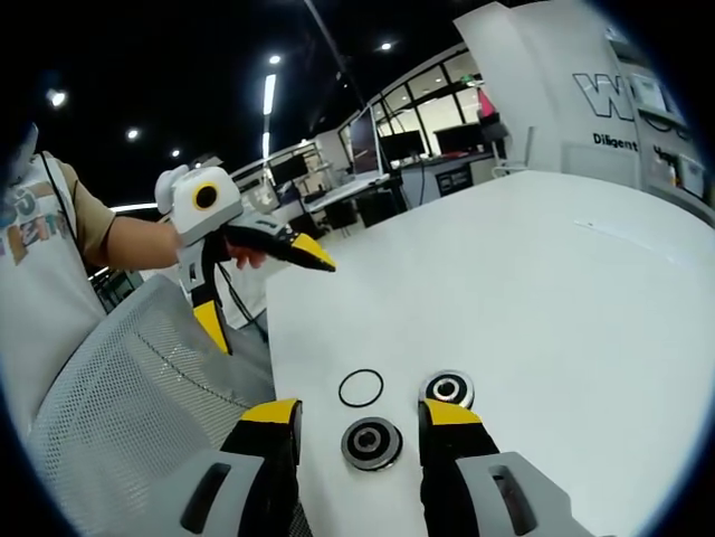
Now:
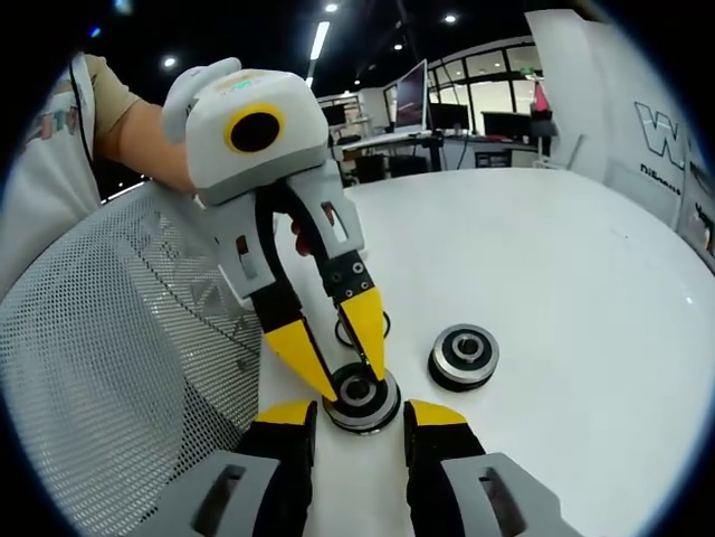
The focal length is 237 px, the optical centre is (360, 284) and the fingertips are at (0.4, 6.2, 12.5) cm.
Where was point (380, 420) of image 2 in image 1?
[390, 457]
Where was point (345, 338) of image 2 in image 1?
[350, 400]
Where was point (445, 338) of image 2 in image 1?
[427, 386]
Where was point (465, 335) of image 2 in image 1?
[442, 380]
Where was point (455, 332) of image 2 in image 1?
[434, 380]
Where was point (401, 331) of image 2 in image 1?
[393, 384]
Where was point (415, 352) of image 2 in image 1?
[406, 399]
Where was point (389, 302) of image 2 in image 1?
[380, 359]
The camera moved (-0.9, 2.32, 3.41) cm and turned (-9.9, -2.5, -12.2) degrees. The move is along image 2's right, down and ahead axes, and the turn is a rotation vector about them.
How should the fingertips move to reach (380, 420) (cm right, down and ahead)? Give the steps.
Match in image 1: (390, 457)
Lens distortion: too large to triangulate
Depth ≈ 10.6 cm
Right of the camera ≈ 1.0 cm
Down from the camera ≈ 6.9 cm
Offset = (right, down, depth) - fingertips = (1.0, 6.9, 10.6) - (0.4, 6.2, 12.5) = (0.6, 0.7, -1.9) cm
Between the fingers? yes
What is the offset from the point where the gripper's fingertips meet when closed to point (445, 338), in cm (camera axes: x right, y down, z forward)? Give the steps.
Match in image 1: (427, 386)
Lens distortion: small
Without the rotation = (427, 386) rotated by (9.9, 2.5, 12.2) degrees = (416, 354)
Shift in x = 416 - 445 = -29 px
Pixels from centre = 416 - 360 = 56 px
Depth = (focal length * move right - pixels from centre * move ahead) / shift = (237 * (-0.9) - 56 * 3.41) / (-29) = (-213.3 - 190.96) / (-29) = -404.26 / (-29) = 13.9 cm
Right of the camera ≈ 5.3 cm
Down from the camera ≈ 3.4 cm
Offset = (right, down, depth) - fingertips = (5.3, 3.4, 13.9) - (0.4, 6.2, 12.5) = (4.9, -2.8, 1.4) cm
Between the fingers? no
